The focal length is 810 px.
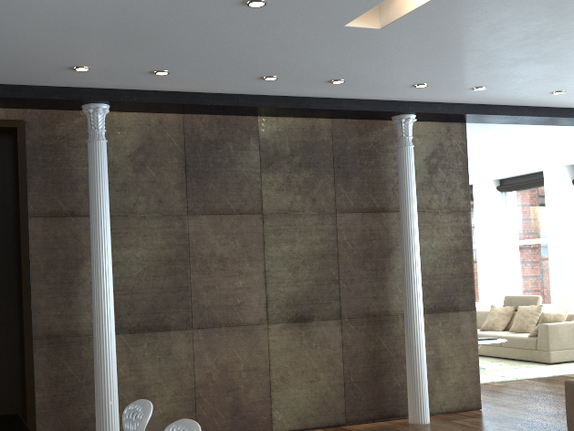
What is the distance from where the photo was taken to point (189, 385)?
697cm

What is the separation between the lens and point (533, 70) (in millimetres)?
6733

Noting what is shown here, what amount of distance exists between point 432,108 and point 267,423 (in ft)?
10.8

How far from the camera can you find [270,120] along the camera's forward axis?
751cm

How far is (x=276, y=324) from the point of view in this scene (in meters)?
7.37

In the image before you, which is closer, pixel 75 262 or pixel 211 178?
pixel 75 262

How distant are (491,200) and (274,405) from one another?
8856 mm

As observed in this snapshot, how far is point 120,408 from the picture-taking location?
6.70m

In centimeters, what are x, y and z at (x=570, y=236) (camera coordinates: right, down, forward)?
(453, 35, 1332)

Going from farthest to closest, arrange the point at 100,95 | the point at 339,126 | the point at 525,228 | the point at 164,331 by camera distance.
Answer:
the point at 525,228
the point at 339,126
the point at 164,331
the point at 100,95

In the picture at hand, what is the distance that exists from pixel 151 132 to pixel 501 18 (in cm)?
312

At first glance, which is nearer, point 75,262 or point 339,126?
point 75,262

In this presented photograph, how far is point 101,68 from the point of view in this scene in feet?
19.2

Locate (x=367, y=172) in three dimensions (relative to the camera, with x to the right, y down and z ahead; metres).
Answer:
(0.77, -0.41, 7.89)

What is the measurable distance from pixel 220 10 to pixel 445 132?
4088mm

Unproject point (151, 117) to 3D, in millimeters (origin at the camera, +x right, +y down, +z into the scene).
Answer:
(-1181, -856, 7042)

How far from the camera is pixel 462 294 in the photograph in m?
8.23

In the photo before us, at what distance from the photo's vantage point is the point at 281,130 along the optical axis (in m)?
7.55

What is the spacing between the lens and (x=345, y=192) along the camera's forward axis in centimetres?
778

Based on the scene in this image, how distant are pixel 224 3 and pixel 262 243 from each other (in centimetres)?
311

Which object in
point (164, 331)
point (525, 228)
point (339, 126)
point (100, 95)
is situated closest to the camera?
point (100, 95)

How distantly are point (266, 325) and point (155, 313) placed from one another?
1042mm

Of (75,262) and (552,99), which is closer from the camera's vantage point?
(75,262)
